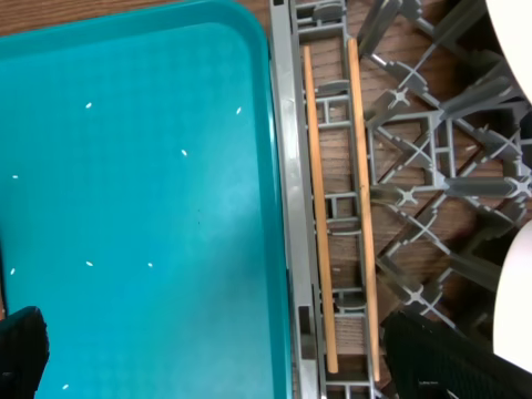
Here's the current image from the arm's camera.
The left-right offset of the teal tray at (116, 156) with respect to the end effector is nine centimetres left.
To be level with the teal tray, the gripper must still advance twenty-three centimetres.
